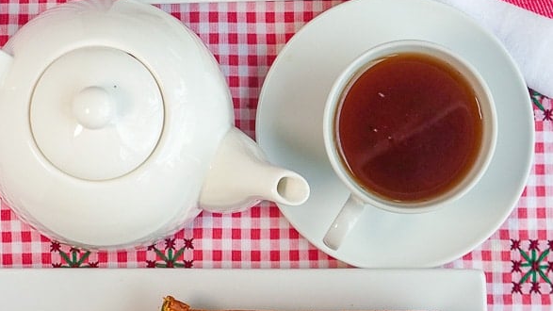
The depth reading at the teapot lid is 0.653 metres.
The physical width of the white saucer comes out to 0.157 metres.
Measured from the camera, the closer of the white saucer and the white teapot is the white teapot.
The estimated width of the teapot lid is 0.065 metres.
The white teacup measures 0.094 metres across.
